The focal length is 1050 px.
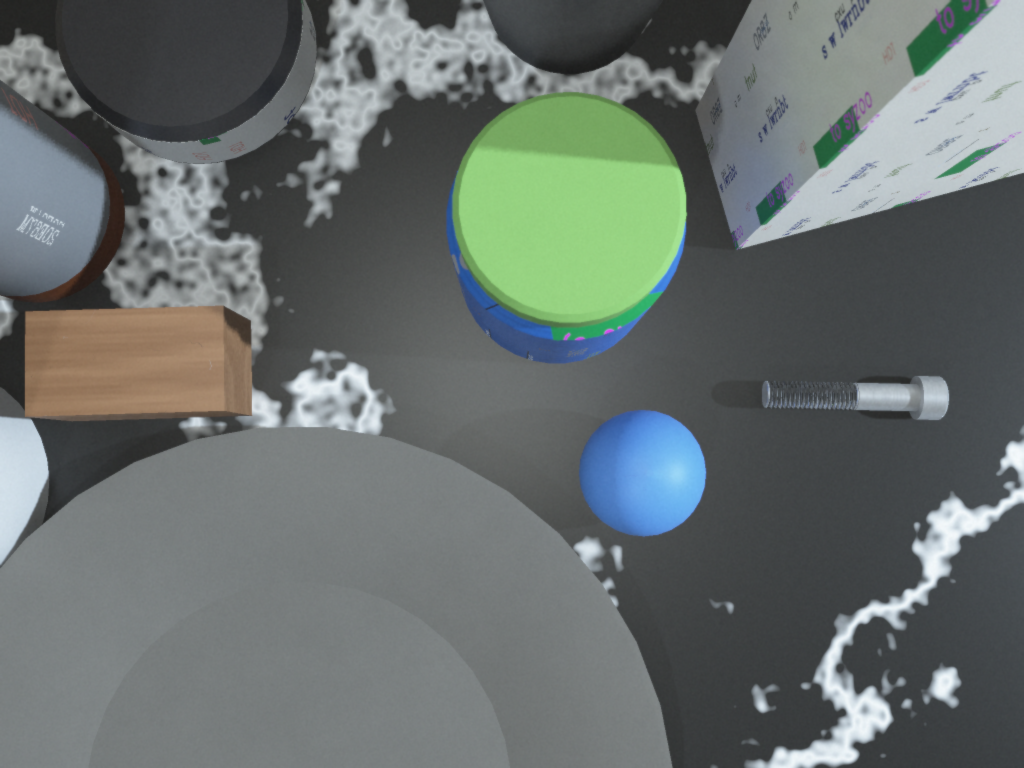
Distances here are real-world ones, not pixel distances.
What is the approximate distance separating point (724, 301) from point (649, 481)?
8.5 centimetres

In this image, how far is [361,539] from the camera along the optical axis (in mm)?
370

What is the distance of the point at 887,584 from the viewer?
378mm

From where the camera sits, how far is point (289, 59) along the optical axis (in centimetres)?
36.0

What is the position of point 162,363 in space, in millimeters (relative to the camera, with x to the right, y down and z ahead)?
(-115, -7, 347)

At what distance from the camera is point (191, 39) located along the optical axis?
357 mm

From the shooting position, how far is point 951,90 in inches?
9.18

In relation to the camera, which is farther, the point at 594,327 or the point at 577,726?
the point at 577,726

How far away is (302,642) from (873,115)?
0.26 metres

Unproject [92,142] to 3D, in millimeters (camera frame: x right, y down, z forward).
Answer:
(-155, -89, 391)

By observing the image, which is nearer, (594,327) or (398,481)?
(594,327)

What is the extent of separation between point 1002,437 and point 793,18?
0.19 metres

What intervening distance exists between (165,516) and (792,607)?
0.22 m

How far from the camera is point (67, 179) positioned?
1.110ft

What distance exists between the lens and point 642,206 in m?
0.29

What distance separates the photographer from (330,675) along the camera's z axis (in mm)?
372

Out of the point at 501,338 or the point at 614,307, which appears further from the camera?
the point at 501,338
